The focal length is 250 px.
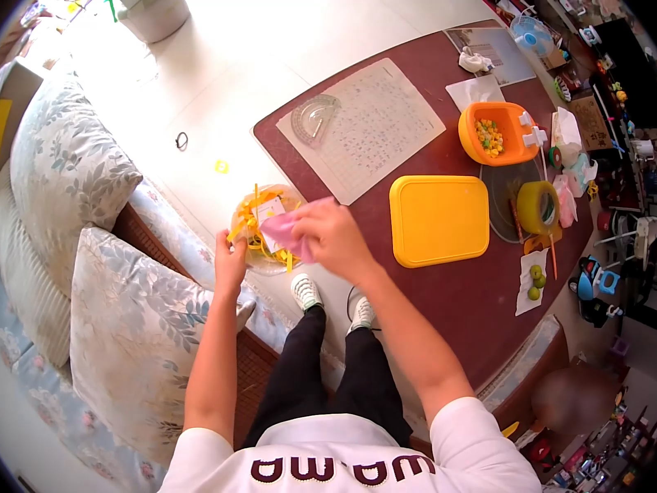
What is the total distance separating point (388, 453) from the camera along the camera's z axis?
21.7cm

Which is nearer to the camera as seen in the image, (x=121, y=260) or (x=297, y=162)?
(x=297, y=162)

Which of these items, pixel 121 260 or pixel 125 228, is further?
pixel 125 228

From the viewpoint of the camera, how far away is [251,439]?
1.205 ft

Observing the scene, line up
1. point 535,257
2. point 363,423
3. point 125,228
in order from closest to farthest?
point 363,423
point 535,257
point 125,228

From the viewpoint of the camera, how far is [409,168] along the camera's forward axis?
0.410 m

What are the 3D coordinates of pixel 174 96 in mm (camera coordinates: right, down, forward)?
(-713, -699, 862)

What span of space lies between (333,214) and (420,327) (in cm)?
19.1

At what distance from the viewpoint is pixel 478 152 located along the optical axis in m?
0.352

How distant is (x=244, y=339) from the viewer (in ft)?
2.254

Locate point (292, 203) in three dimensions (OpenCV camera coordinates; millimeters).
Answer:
(-73, -88, 507)

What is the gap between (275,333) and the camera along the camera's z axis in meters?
0.799

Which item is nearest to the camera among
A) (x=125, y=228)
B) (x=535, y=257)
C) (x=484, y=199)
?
(x=484, y=199)

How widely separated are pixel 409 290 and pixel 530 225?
2.324 ft

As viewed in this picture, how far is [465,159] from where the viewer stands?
0.420 meters

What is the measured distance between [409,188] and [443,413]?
335 millimetres

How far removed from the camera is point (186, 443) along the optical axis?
0.200m

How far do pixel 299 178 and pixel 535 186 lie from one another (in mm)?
493

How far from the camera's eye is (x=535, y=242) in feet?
1.556

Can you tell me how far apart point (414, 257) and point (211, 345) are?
1.169 feet

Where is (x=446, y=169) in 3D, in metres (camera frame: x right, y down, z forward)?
(0.220, -0.144, 0.419)

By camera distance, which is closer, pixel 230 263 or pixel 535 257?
pixel 230 263

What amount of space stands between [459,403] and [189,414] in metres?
0.356
